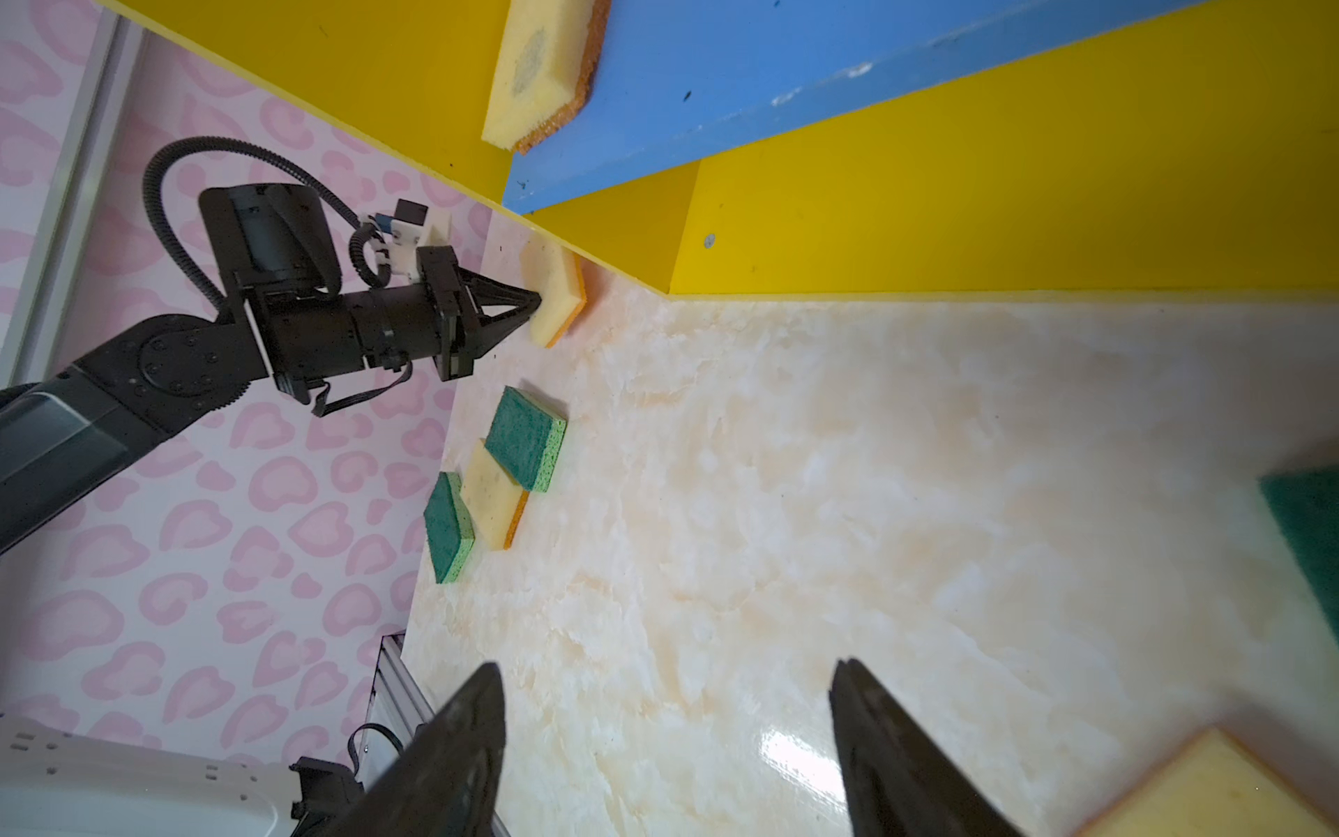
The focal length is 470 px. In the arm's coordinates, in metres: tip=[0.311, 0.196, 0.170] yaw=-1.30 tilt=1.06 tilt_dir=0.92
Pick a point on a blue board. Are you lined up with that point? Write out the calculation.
Blue board: pixel (718, 74)
Spot straight below the gripper: (936, 628)
Error right in the picture ~ 0.011 m (as if seen from straight overhead; perspective puts the point's pixel left of the landing spot)
Error up in the picture ~ 0.156 m
Picture right, in the arm's axes = (cos(yaw), sin(yaw)) = (cos(-1.30), sin(-1.30)) = (0.267, -0.964)
Picture up, in the arm's axes = (-sin(yaw), cos(yaw)) = (0.964, 0.267)
Move = error right * picture right + error up * picture up = 0.011 * (0.267, -0.964) + 0.156 * (0.964, 0.267) = (0.153, 0.031) m
New position = tip + move = (0.311, 0.196) + (0.153, 0.031) = (0.464, 0.227) m
Distance to move = sqrt(0.153**2 + 0.031**2) = 0.156 m
Lined up (within 0.02 m)? 0.156 >= 0.02, so no
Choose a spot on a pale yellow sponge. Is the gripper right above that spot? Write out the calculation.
Pale yellow sponge: pixel (555, 30)
Spot straight below the gripper: (936, 628)
Error right in the picture ~ -0.055 m
Error up in the picture ~ 0.221 m
Picture right, in the arm's axes = (cos(yaw), sin(yaw)) = (cos(-1.30), sin(-1.30)) = (0.267, -0.964)
Picture up, in the arm's axes = (-sin(yaw), cos(yaw)) = (0.964, 0.267)
Move = error right * picture right + error up * picture up = -0.055 * (0.267, -0.964) + 0.221 * (0.964, 0.267) = (0.198, 0.112) m
New position = tip + move = (0.311, 0.196) + (0.198, 0.112) = (0.509, 0.308) m
Distance to move = sqrt(0.198**2 + 0.112**2) = 0.227 m
Lined up (within 0.02 m)? 0.227 >= 0.02, so no
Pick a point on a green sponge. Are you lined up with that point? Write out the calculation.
Green sponge: pixel (523, 443)
Spot straight below the gripper: (936, 628)
Error right in the picture ~ -0.341 m
Error up in the picture ~ 0.137 m
Picture right, in the arm's axes = (cos(yaw), sin(yaw)) = (cos(-1.30), sin(-1.30)) = (0.267, -0.964)
Picture up, in the arm's axes = (-sin(yaw), cos(yaw)) = (0.964, 0.267)
Move = error right * picture right + error up * picture up = -0.341 * (0.267, -0.964) + 0.137 * (0.964, 0.267) = (0.041, 0.365) m
New position = tip + move = (0.311, 0.196) + (0.041, 0.365) = (0.352, 0.561) m
Distance to move = sqrt(0.041**2 + 0.365**2) = 0.367 m
Lined up (within 0.02 m)? 0.367 >= 0.02, so no
